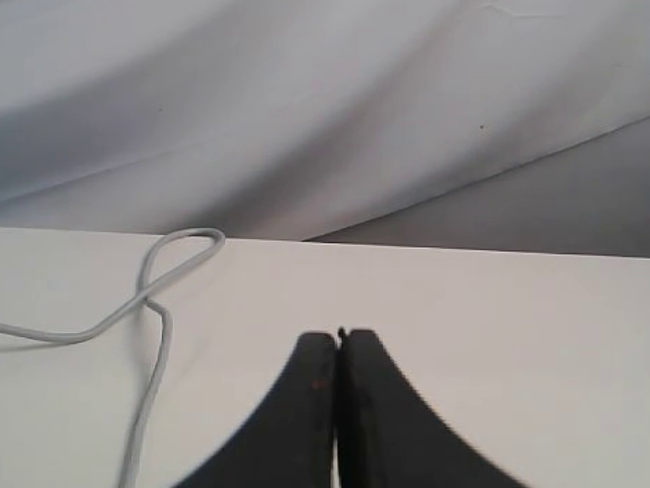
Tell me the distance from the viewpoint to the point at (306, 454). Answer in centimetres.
about 7.7 centimeters
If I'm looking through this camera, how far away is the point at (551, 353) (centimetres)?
about 53.5 centimeters
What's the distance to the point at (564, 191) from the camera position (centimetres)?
about 94.2 centimeters
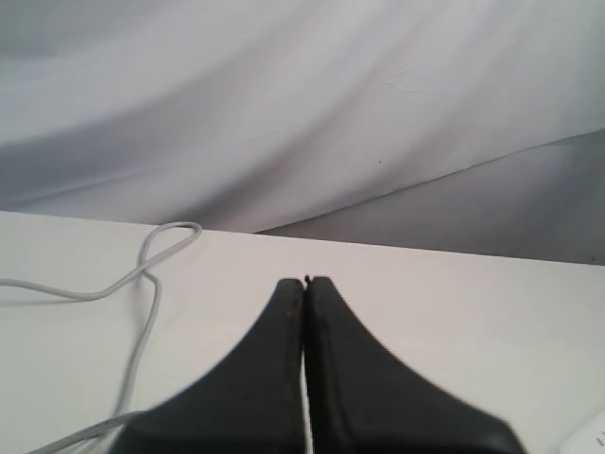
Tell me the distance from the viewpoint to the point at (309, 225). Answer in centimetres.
about 97.6 centimeters
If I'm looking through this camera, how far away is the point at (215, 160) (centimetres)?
about 90.9 centimeters
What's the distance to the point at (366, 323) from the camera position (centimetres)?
about 51.8 centimeters
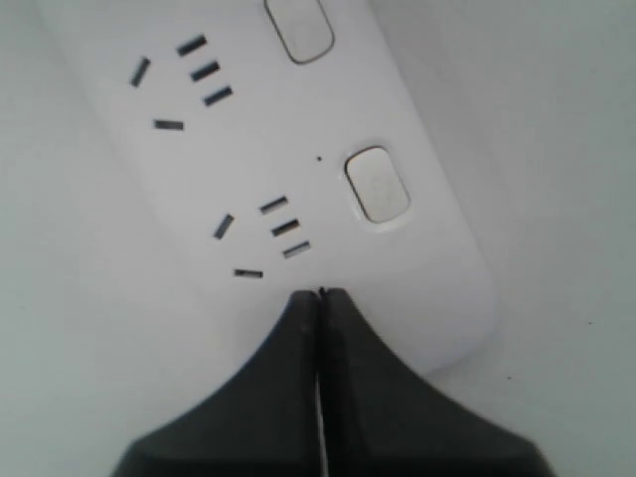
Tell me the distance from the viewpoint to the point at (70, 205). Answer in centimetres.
about 15.3 centimeters
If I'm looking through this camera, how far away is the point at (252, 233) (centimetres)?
about 13.7 centimeters
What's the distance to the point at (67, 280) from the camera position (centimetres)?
about 15.6 centimeters
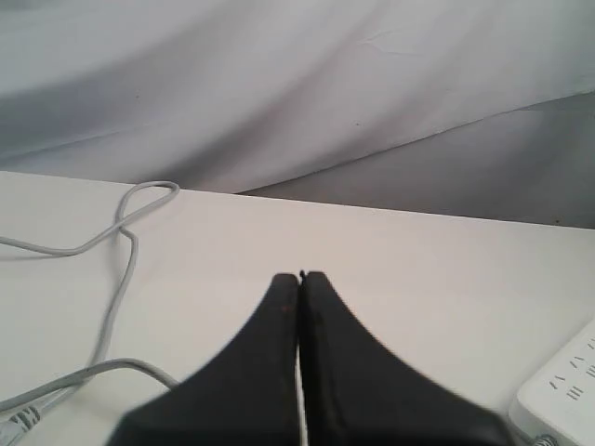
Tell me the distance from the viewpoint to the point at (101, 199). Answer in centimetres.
about 62.8 centimeters
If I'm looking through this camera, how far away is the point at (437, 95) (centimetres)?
about 89.4 centimeters
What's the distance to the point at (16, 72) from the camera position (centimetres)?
about 83.0 centimeters
